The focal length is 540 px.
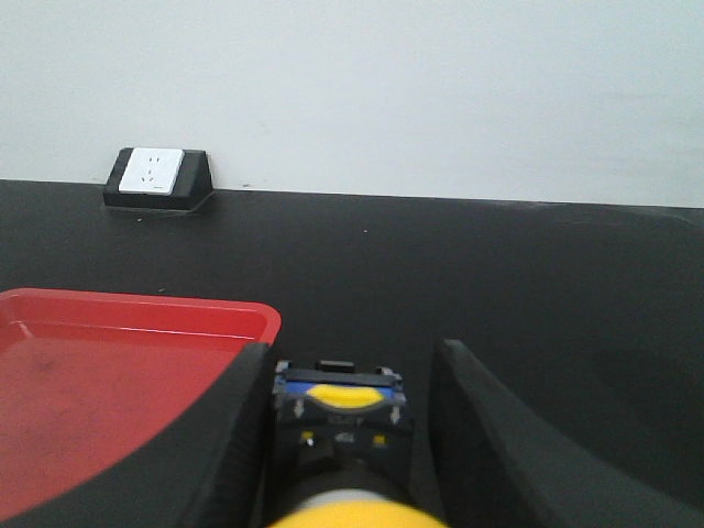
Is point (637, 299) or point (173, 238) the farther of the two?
point (173, 238)

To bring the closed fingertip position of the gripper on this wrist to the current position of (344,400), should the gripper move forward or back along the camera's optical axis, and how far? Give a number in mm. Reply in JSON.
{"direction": "back", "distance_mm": 21}

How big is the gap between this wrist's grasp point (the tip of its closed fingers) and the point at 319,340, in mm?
442

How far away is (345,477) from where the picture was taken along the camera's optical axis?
87 millimetres

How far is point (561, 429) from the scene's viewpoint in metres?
0.449

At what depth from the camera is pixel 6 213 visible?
852 millimetres

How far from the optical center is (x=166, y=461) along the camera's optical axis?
0.244 ft

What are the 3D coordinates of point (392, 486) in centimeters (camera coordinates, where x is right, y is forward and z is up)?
(0.5, 6.6, -2.9)

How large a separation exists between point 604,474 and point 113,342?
22.23 inches

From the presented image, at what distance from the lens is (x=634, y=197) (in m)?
0.816

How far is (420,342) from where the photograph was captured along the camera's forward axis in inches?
21.62

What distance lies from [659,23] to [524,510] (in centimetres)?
79.7

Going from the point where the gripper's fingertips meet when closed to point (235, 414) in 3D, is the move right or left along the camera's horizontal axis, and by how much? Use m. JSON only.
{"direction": "left", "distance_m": 0.018}

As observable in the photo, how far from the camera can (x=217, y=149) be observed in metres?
0.888

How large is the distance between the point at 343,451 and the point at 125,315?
53.9cm

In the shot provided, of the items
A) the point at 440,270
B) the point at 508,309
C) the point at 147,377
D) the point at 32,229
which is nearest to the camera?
the point at 147,377

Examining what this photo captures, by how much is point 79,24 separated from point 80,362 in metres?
0.548

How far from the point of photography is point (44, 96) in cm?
89.1

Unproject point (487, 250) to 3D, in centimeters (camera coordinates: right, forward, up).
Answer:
(17.6, 70.9, -0.5)

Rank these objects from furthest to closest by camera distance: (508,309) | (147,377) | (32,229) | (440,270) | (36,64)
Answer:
(36,64)
(32,229)
(440,270)
(508,309)
(147,377)

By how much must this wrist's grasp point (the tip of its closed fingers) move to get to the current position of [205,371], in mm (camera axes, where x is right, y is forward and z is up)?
(-140, 400, -89)

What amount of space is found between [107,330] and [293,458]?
566mm

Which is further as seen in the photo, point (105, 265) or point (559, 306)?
point (105, 265)

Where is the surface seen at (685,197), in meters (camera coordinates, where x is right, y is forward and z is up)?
(0.487, 0.805, 0.072)

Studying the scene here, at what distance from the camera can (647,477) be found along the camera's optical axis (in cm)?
40.7

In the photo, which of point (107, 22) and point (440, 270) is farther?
point (107, 22)

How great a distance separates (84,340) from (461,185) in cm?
56.2
